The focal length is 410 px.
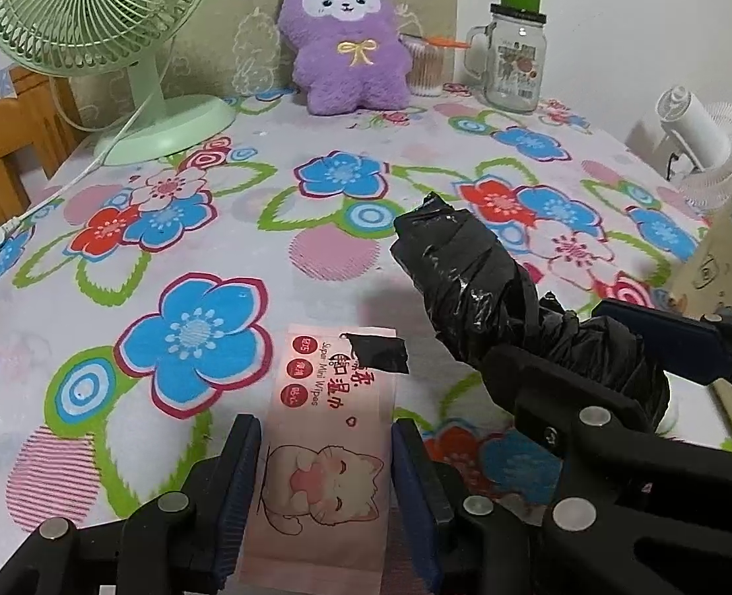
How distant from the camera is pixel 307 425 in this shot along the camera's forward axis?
117 millimetres

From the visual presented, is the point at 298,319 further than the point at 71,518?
Yes

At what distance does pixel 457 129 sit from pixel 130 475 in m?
0.411

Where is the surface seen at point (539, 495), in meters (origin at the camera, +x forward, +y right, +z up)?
(0.139, 0.072, -0.078)

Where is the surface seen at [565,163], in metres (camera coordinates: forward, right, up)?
(0.360, 0.203, 0.136)

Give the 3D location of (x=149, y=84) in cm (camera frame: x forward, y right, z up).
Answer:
(35.5, -22.8, 23.9)

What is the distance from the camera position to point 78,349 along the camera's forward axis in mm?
182

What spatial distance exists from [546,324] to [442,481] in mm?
57

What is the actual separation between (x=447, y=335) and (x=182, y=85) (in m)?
0.537

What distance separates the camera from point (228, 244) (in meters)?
0.249

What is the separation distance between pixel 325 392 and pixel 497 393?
0.175ft

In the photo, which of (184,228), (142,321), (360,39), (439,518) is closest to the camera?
(439,518)

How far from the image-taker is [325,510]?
10.0 centimetres

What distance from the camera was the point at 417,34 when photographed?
1.643 ft

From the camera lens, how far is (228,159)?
34.3 centimetres

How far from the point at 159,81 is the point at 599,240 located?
45.6 cm

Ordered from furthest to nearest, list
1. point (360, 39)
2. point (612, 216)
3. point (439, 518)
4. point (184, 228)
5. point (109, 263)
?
point (360, 39) > point (612, 216) > point (184, 228) > point (109, 263) > point (439, 518)

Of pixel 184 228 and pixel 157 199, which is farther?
pixel 157 199

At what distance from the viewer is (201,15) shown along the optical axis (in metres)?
0.409

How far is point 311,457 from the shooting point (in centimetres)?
11.0

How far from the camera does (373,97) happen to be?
0.418 m

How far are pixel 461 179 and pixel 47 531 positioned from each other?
330 mm

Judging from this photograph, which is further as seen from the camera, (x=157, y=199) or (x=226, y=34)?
(x=226, y=34)
